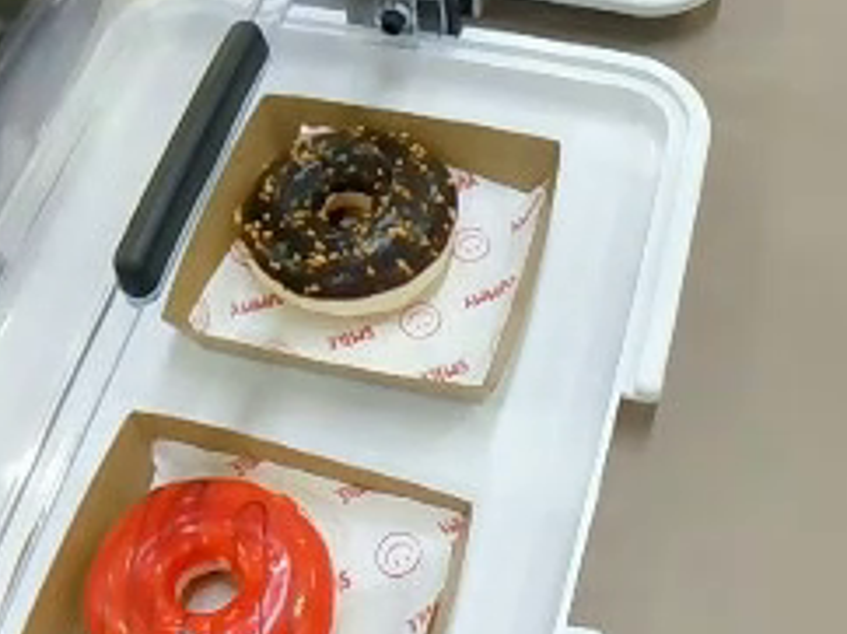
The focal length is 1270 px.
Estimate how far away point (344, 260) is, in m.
0.519
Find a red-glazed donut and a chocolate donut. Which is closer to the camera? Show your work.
Red-glazed donut: at (194, 530), depth ~ 45.0 cm
Chocolate donut: at (351, 218), depth ~ 53.4 cm
Compare the depths: 45.0 < 53.4
Closer to the camera: red-glazed donut
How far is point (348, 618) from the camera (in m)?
0.458
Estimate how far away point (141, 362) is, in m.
0.526
